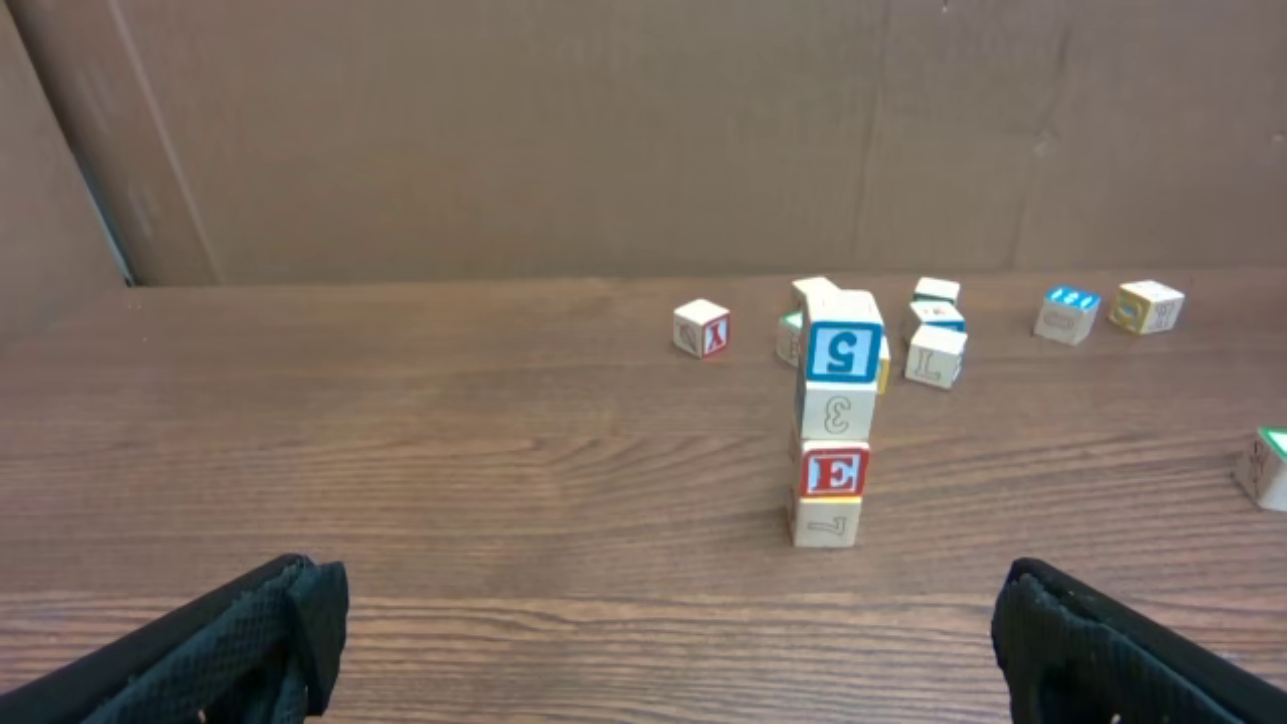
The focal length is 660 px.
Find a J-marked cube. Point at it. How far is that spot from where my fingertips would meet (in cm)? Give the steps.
Where the fingertips would meet: pixel (640, 594), depth ≈ 9.5 cm
J-marked cube: pixel (698, 318), depth ≈ 47.2 cm
Forward = object depth − fingertip depth = 47.2 − 9.5 = 37.7 cm
Right of the fingertips ≈ 3.8 cm
Down from the fingertips ≈ -6.6 cm
Distance = √(forward² + right² + down²) = √(37.7² + 3.8² + (-6.6)²) = 38.5 cm
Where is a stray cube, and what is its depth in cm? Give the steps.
Position in the image: (1070, 308)
Edge pixels: (1059, 340), (1075, 290)
Size in the image = √((1075 − 1059)² + (340 − 290)²) = 52 px
Real size ≈ 3.8 cm
Distance from the camera = focal length × real size ÷ size in the image = 660 × 3.8 ÷ 52 = 48.2 cm
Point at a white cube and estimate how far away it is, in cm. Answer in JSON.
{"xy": [936, 290], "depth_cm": 49.7}
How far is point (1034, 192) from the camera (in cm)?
57.3
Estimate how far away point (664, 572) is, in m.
0.310
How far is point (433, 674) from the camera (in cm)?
26.7
